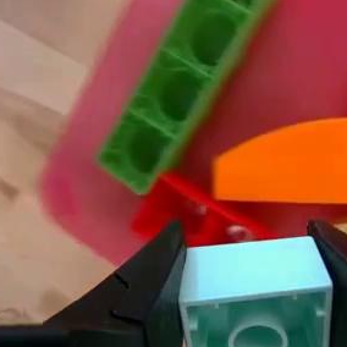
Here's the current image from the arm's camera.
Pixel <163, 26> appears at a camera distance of 22.2 centimeters.
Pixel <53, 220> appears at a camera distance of 25.4 centimeters.
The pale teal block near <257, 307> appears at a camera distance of 8.5 centimeters.
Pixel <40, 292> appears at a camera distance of 26.0 centimeters.
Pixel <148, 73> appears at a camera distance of 19.0 centimeters.
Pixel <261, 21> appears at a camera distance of 20.4 centimeters.
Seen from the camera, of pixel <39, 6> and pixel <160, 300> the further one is pixel <39, 6>.
